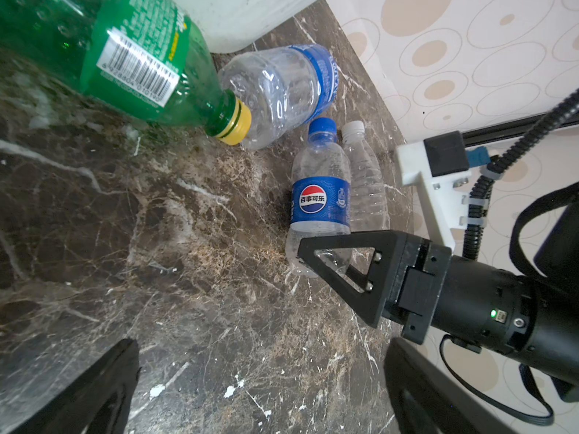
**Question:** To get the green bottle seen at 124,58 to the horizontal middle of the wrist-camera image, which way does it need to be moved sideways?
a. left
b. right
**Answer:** b. right

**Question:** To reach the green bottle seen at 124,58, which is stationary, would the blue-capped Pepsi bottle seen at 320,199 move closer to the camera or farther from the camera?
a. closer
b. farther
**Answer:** a. closer

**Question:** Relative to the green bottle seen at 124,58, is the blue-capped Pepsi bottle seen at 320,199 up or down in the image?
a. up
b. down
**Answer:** b. down

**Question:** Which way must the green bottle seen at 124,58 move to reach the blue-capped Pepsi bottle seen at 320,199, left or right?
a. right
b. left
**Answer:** a. right

